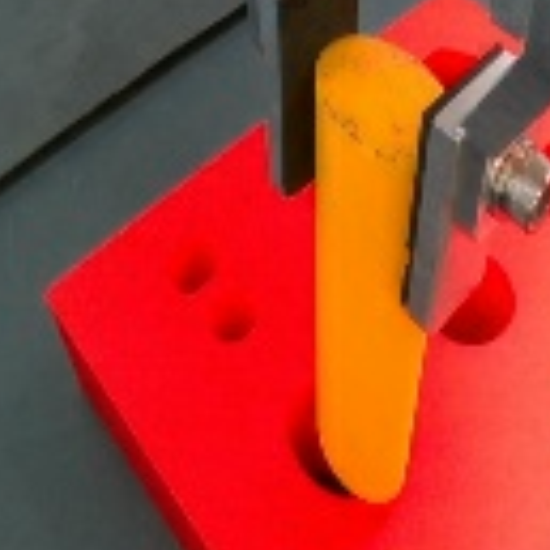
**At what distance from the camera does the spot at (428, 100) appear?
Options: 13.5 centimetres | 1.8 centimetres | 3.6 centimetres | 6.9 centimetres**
13.5 centimetres

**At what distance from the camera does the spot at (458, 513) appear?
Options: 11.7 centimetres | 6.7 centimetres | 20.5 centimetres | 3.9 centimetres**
20.5 centimetres

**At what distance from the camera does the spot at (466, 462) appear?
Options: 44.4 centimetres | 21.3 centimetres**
21.3 centimetres

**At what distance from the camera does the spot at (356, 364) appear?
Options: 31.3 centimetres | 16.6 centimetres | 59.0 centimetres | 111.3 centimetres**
16.6 centimetres

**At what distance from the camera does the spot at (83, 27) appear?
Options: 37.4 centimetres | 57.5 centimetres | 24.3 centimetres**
37.4 centimetres

